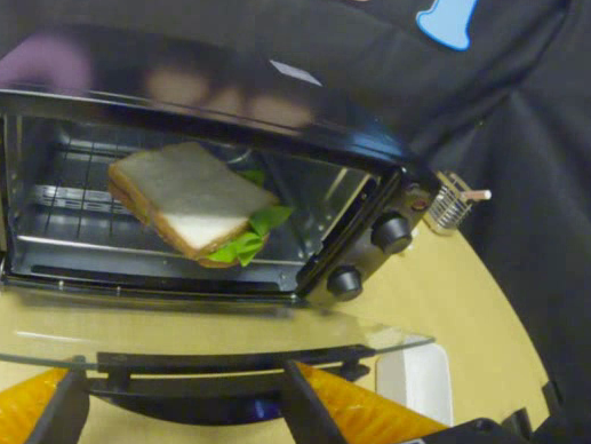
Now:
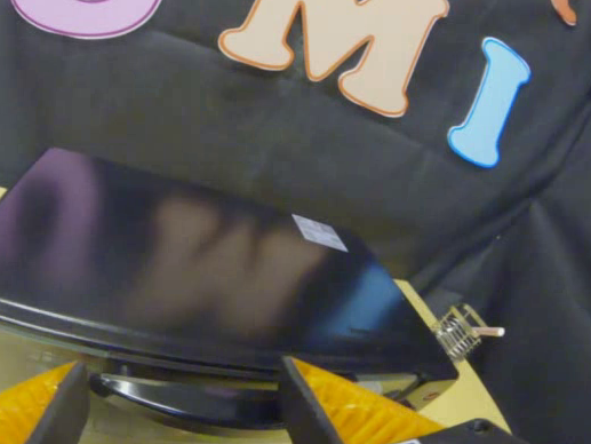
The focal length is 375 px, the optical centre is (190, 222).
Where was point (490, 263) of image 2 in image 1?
[477, 146]
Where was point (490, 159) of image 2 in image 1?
[462, 43]
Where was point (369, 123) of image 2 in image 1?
[339, 5]
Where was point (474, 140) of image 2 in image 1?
[443, 24]
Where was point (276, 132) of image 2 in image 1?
[251, 15]
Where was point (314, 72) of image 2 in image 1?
out of view
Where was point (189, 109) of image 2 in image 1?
[167, 0]
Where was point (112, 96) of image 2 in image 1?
out of view
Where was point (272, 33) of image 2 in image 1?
out of view
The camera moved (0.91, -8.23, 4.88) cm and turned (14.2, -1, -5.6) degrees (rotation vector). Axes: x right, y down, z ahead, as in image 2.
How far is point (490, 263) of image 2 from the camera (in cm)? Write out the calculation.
In image 1: (477, 146)
Lens distortion: too large to triangulate
Depth by eye ≈ 83.7 cm
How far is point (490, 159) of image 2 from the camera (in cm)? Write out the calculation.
In image 1: (462, 43)
Lens distortion: too large to triangulate
Depth by eye ≈ 61.5 cm
